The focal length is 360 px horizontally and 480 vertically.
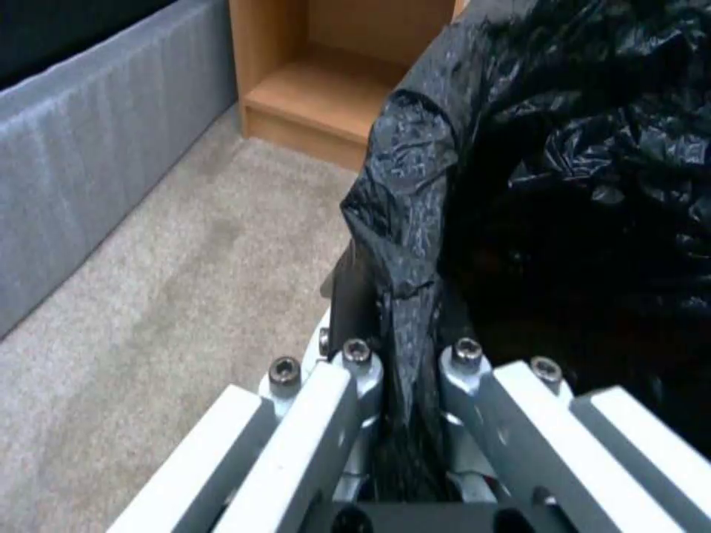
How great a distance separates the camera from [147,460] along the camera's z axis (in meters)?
0.383

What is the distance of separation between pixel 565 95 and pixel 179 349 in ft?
1.499

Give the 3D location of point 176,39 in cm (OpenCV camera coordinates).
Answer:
(-30.1, -28.8, 61.1)

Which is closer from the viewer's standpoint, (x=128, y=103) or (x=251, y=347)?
(x=251, y=347)

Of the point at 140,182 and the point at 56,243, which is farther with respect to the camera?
the point at 140,182

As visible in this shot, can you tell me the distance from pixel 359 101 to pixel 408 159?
2.172 feet

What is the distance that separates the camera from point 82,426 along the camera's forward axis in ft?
1.298

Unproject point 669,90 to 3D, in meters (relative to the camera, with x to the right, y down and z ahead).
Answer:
(0.154, -0.064, 0.174)

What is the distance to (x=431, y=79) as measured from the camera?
133 mm

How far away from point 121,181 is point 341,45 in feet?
1.880

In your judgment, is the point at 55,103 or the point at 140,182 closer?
the point at 55,103

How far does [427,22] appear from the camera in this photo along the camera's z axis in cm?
81.6

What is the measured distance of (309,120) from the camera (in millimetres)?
692

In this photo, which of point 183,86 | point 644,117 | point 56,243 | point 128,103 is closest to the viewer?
point 644,117

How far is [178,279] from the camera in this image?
1.717 feet

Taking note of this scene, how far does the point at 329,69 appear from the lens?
81.7 centimetres

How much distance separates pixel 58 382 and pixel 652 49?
0.577 m

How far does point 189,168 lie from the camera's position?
0.670m

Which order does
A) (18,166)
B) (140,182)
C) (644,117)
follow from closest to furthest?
(644,117)
(18,166)
(140,182)

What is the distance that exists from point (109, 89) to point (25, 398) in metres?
0.316

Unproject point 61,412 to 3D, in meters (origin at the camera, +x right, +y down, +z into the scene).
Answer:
(-0.328, 0.125, 0.401)

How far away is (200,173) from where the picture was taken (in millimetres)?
665

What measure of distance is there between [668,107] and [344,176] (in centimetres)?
56.3
